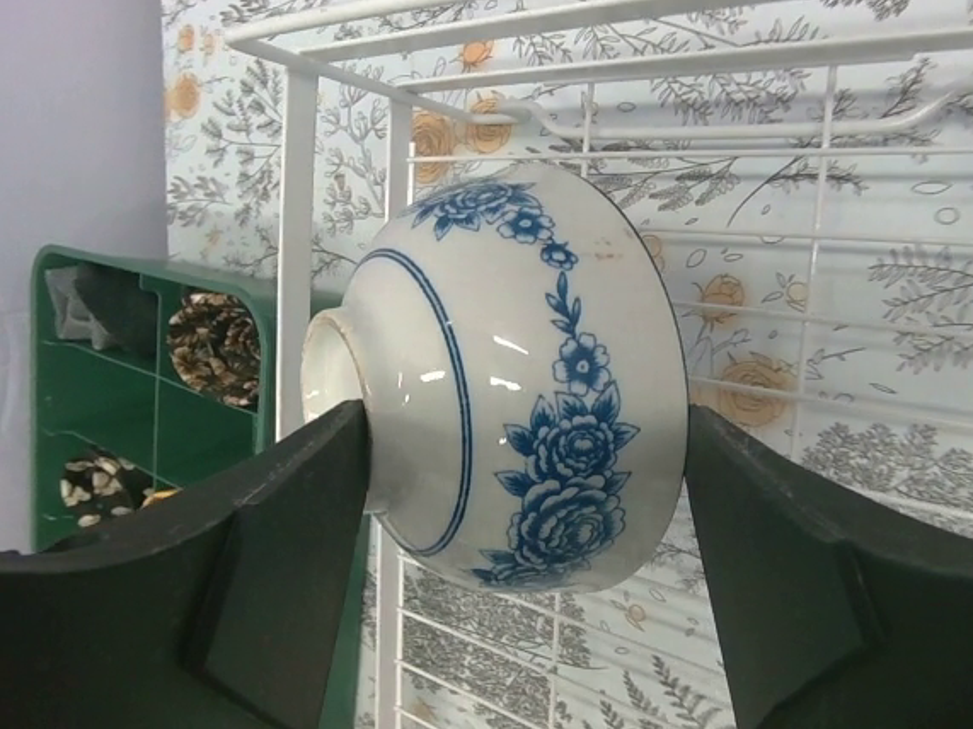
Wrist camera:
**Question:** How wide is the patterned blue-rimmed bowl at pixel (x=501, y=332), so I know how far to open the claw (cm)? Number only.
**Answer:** 8

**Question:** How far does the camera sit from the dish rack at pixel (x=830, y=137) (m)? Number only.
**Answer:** 0.24

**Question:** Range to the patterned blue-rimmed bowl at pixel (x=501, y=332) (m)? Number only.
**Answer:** 0.13

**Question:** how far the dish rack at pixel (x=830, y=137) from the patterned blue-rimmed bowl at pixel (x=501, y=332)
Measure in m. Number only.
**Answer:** 0.18

